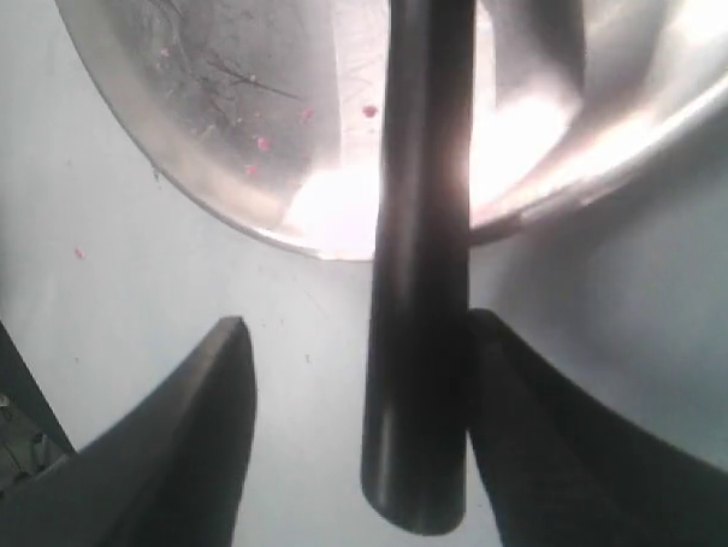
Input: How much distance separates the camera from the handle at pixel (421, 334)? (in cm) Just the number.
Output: 10.2
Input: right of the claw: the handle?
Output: Yes
